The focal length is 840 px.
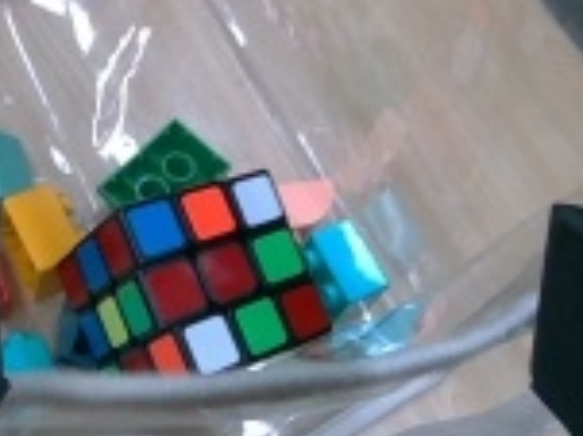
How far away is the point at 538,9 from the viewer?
47.9 centimetres

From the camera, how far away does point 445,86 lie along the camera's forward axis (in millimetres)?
433

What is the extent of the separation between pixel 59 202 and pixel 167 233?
76 mm

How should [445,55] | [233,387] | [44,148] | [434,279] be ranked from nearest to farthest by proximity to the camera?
[233,387], [44,148], [434,279], [445,55]

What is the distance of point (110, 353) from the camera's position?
266 mm

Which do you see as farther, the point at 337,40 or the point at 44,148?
the point at 337,40

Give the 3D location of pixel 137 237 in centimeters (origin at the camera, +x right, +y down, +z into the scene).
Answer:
(-4.5, 0.6, 23.9)

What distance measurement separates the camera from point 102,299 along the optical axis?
0.846ft

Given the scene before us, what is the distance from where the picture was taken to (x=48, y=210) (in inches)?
11.78

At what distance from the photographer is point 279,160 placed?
1.247 ft

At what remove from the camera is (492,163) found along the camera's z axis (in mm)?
420

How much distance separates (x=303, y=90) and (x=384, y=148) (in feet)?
0.153

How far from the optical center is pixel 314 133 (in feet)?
1.288

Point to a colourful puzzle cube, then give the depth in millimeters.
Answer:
(198, 272), 246 millimeters

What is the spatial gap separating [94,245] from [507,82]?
10.62 inches

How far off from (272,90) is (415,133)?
7.3 cm

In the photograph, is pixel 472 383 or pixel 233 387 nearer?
pixel 233 387

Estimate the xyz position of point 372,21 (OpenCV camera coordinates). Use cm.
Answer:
(4.0, -10.1, 43.5)
